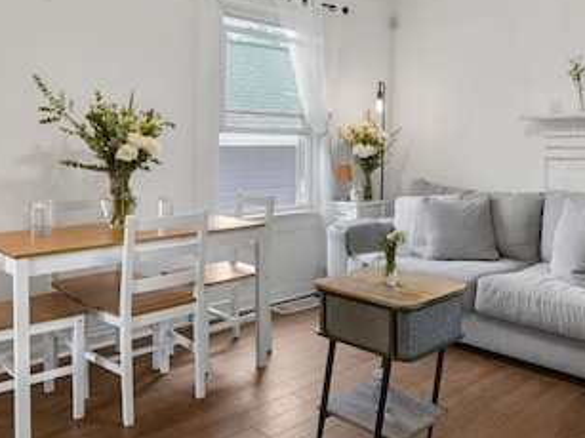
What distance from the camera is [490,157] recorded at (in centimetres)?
439

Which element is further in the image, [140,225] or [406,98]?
[406,98]

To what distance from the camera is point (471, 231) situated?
3.69 meters

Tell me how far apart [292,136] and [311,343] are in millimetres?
1680

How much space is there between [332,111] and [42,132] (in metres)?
2.09

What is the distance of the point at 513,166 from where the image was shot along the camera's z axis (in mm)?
4229

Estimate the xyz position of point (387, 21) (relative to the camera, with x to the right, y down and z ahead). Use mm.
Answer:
(843, -1762, 5034)

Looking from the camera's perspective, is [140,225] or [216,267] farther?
[216,267]

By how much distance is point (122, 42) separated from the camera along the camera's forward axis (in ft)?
12.4

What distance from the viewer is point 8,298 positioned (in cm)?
367

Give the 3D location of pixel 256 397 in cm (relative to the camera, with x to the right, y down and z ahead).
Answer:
(-15, 86, 311)

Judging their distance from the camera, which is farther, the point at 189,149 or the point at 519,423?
the point at 189,149

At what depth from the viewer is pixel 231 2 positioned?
415 cm

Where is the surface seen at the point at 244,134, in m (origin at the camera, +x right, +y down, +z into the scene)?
(-0.33, -0.63, 4.43)

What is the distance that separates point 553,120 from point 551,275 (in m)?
1.29

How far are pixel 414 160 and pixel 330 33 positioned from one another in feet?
4.29

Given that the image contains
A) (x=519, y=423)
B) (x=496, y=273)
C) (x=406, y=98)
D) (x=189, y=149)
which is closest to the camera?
(x=519, y=423)

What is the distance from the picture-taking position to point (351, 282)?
2456 millimetres

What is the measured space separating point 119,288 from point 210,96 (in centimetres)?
147

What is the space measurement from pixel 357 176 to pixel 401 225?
958 mm

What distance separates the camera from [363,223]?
13.6 feet

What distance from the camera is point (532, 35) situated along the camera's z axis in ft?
13.1

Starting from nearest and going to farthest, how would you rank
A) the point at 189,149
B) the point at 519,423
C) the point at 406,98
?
the point at 519,423, the point at 189,149, the point at 406,98
